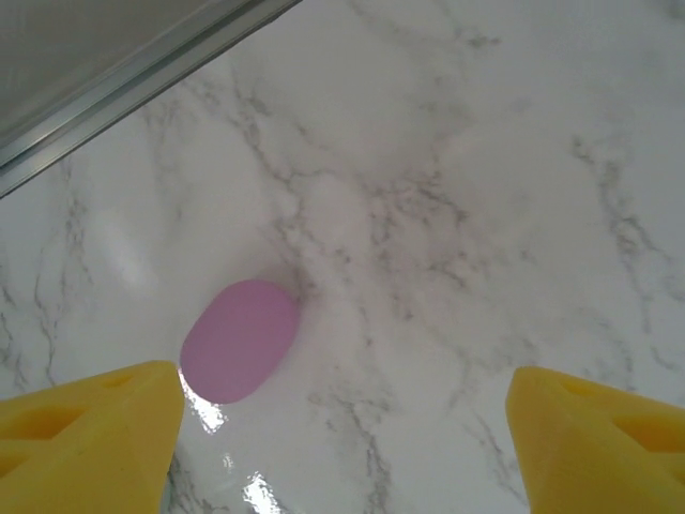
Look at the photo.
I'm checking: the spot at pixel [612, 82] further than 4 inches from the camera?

yes

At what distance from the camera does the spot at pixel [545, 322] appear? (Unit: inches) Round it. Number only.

8

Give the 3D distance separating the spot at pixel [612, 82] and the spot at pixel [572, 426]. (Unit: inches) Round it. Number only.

8

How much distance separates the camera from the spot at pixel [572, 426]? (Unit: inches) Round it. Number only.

3

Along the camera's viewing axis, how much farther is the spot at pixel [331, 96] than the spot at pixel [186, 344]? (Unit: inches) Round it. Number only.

1

